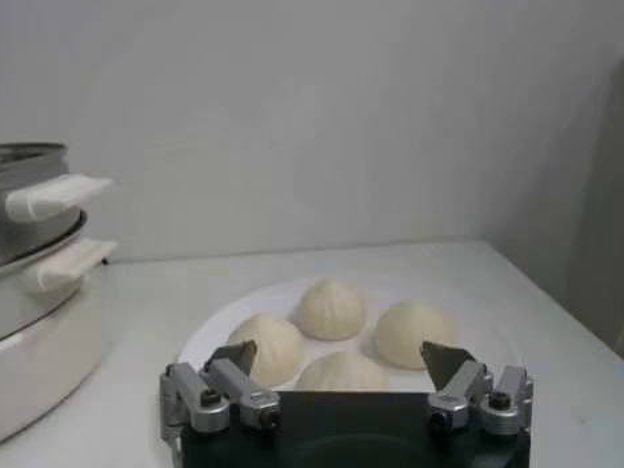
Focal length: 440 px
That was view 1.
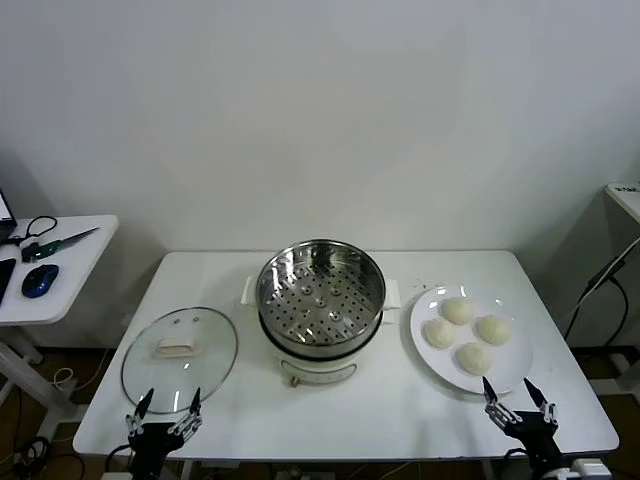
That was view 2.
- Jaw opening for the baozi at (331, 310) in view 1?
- 7.4 cm
